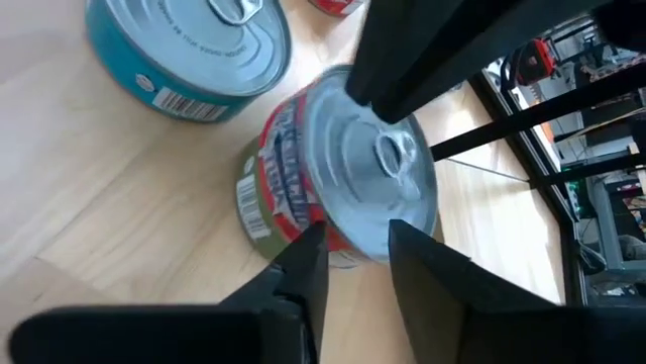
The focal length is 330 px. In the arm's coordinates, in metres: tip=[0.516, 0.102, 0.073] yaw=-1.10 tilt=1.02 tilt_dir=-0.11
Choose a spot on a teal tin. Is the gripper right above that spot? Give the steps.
Teal tin: pixel (196, 54)
Where the gripper would land: (341, 240)
Gap right in the image ~ -0.050 m
Gap up in the image ~ 0.075 m
Image right, in the arm's axes = (cos(yaw), sin(yaw)) = (cos(-1.10), sin(-1.10)) = (0.454, -0.891)
Image up, in the arm's axes = (-sin(yaw), cos(yaw)) = (0.891, 0.454)
Move = gap right * image right + gap up * image up = -0.050 * (0.454, -0.891) + 0.075 * (0.891, 0.454) = (0.044, 0.079) m
Target = tip + move = (0.516, 0.102) + (0.044, 0.079) = (0.560, 0.181) m
Length of the move = sqrt(0.044**2 + 0.079**2) = 0.090 m
Lined up (within 0.02 m)? 0.090 >= 0.02, so no
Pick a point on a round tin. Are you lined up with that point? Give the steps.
Round tin: pixel (337, 167)
Where the gripper would land: (341, 240)
Gap right in the image ~ -0.002 m
Gap up in the image ~ 0.028 m
Image right, in the arm's axes = (cos(yaw), sin(yaw)) = (cos(-1.10), sin(-1.10)) = (0.454, -0.891)
Image up, in the arm's axes = (-sin(yaw), cos(yaw)) = (0.891, 0.454)
Move = gap right * image right + gap up * image up = -0.002 * (0.454, -0.891) + 0.028 * (0.891, 0.454) = (0.024, 0.014) m
Target = tip + move = (0.516, 0.102) + (0.024, 0.014) = (0.540, 0.116) m
Length of the move = sqrt(0.024**2 + 0.014**2) = 0.028 m
Lined up (within 0.02 m)? 0.028 >= 0.02, so no
